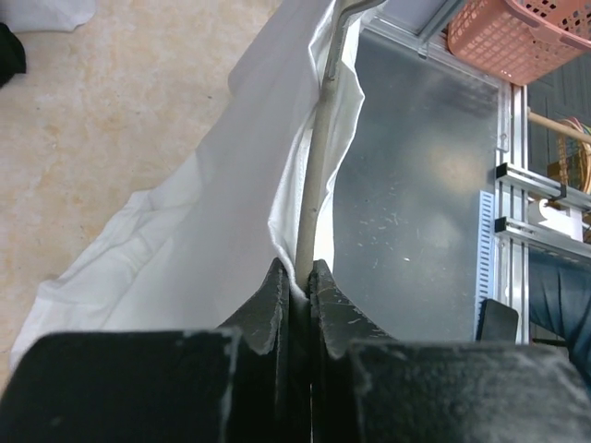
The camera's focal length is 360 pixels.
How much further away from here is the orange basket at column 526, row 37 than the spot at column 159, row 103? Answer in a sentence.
That's about 15.5 centimetres.
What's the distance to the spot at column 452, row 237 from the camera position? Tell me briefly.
Estimated at 68.9 centimetres.
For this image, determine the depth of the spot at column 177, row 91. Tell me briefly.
59.6 centimetres, roughly.
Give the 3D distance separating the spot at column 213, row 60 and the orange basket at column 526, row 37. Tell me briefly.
Just about 63.6 centimetres.
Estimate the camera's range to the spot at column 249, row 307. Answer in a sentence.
Its depth is about 9.4 centimetres.
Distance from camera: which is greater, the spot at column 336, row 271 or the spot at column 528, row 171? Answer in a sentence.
The spot at column 528, row 171 is further away.
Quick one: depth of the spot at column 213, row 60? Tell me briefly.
Depth: 63.2 centimetres.
